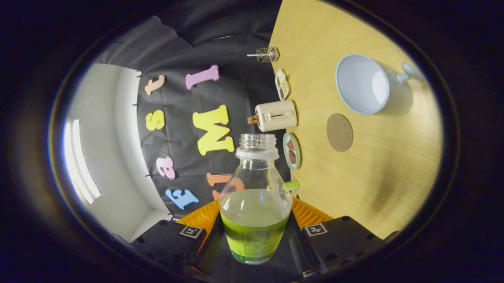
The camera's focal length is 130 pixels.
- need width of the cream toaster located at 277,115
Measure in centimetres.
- 17.5 centimetres
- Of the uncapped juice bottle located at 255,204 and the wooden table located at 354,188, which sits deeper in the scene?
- the wooden table
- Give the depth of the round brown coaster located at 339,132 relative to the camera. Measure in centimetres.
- 30.2 centimetres
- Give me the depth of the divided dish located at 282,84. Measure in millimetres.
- 574 millimetres
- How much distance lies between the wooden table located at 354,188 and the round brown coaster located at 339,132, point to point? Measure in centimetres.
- 18.7 centimetres
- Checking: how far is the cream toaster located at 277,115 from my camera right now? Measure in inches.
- 21.2 inches
